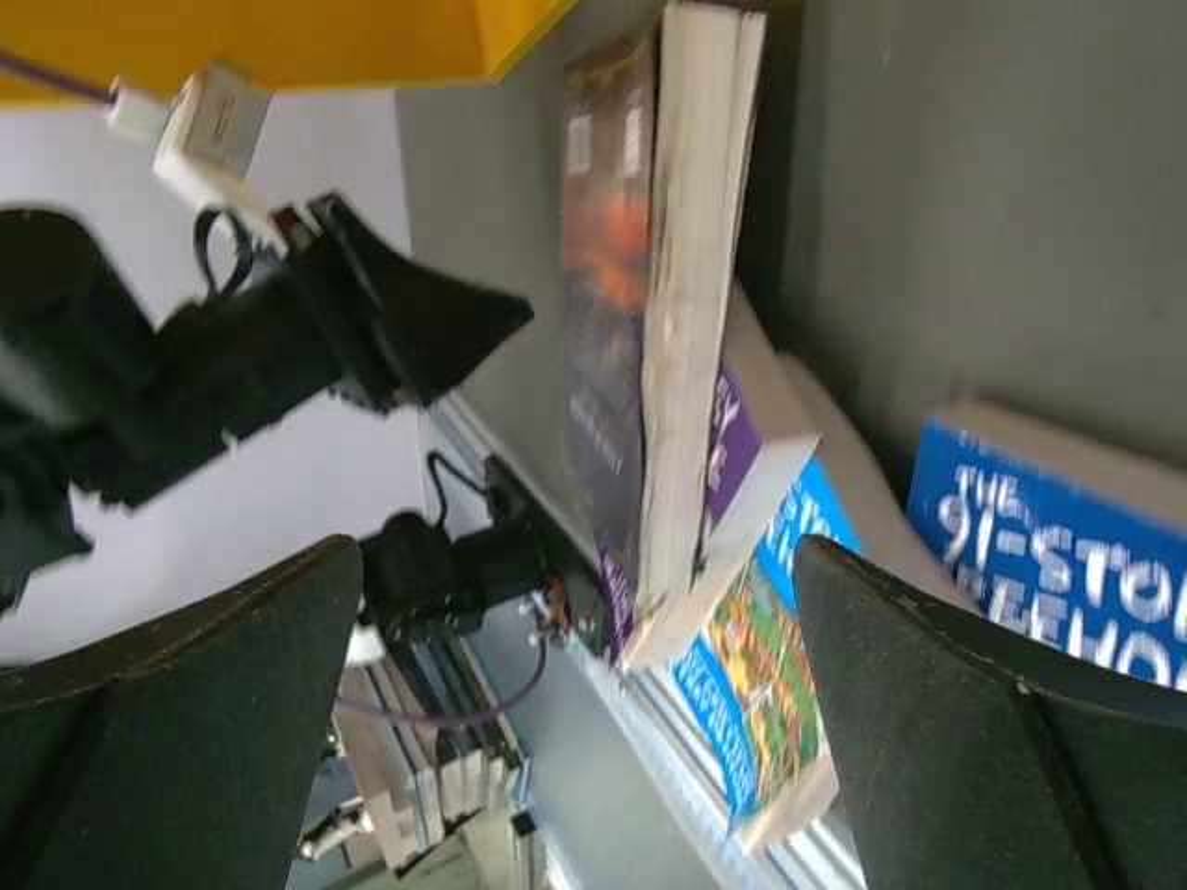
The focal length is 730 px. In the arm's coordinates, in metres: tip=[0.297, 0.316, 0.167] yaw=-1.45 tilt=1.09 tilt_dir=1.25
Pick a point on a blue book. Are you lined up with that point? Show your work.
Blue book: pixel (1058, 527)
Going straight down, the gripper lands at: (979, 415)
Offset right in the picture ≈ 0.034 m
Offset up in the picture ≈ -0.016 m
Picture right, in the arm's axes = (cos(yaw), sin(yaw)) = (cos(-1.45), sin(-1.45)) = (0.121, -0.993)
Picture up, in the arm's axes = (-sin(yaw), cos(yaw)) = (0.993, 0.121)
Move = offset right * picture right + offset up * picture up = 0.034 * (0.121, -0.993) + (-0.016) * (0.993, 0.121) = (-0.012, -0.036) m
Goal = tip + move = (0.297, 0.316) + (-0.012, -0.036) = (0.285, 0.280) m
Distance to move = sqrt((-0.012)^2 + (-0.036)^2) = 0.038 m
Lined up (within 0.02 m)? 0.038 >= 0.02, so no
